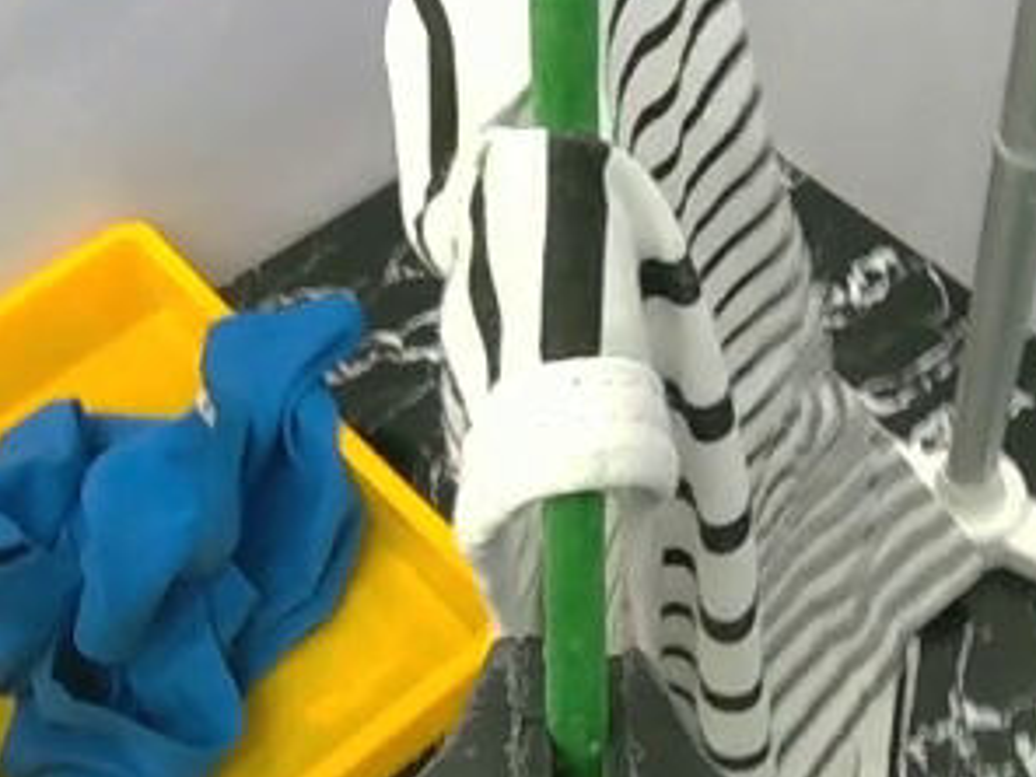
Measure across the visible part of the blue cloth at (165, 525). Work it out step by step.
Physical span: about 27.0 cm
Edge pixels: (4, 742), (334, 298)
Apparent span = sqrt((334 - 4)^2 + (742 - 298)^2) = 553 px
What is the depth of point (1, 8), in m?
0.674
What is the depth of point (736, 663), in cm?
18.7
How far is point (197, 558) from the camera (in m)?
0.630
